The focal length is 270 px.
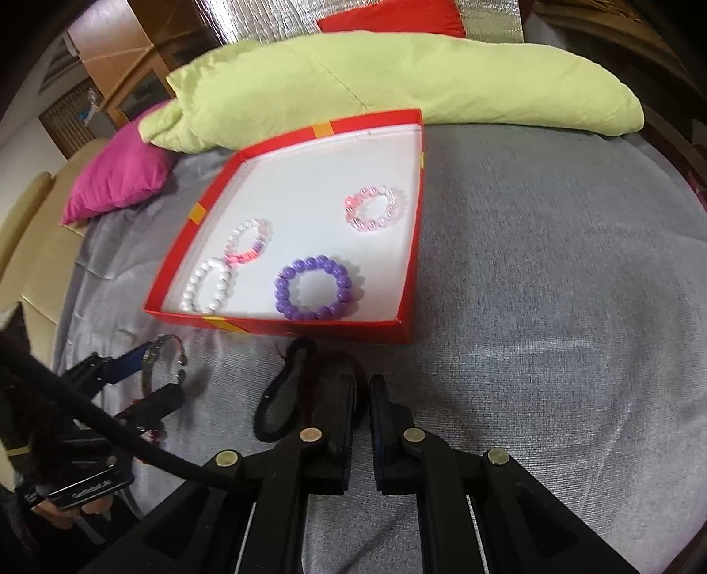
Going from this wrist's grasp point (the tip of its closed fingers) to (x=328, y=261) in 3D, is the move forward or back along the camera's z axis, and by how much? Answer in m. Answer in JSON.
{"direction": "forward", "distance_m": 0.054}

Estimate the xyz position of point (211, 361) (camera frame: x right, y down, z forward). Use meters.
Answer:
(-0.116, 0.040, 0.191)

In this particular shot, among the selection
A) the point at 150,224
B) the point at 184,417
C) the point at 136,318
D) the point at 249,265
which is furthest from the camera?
the point at 150,224

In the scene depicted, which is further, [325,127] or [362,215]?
[325,127]

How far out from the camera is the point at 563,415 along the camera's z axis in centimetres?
10.6

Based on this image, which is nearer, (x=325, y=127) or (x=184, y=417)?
(x=184, y=417)

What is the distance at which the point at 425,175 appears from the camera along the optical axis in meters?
0.22

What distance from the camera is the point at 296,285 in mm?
192

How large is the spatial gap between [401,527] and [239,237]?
27.6 centimetres

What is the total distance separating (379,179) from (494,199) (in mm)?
103

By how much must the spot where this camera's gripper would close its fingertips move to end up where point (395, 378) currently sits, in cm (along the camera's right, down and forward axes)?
(1.9, 0.0, 1.6)

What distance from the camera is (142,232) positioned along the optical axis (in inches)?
16.33

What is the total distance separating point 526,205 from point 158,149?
65.6 cm

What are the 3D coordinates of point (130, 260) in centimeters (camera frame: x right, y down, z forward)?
(-41.6, -9.3, 36.1)

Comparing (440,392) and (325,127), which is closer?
(440,392)

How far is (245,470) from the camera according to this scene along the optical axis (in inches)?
2.46

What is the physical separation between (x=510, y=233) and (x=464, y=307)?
0.07 metres

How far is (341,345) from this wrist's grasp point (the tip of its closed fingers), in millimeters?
39

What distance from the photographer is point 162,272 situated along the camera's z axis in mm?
243

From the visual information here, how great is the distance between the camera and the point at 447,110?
0.811 ft

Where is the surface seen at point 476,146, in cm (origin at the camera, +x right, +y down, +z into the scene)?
(12.4, -17.3, 22.7)

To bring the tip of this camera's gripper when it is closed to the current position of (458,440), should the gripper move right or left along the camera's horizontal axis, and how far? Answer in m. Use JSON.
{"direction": "right", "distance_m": 0.050}

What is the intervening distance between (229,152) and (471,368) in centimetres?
51.6

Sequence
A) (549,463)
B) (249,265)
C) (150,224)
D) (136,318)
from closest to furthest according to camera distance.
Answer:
(549,463) < (249,265) < (136,318) < (150,224)

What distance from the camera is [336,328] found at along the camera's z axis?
0.474ft

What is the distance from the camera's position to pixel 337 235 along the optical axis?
0.673 ft

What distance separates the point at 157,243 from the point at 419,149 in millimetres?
402
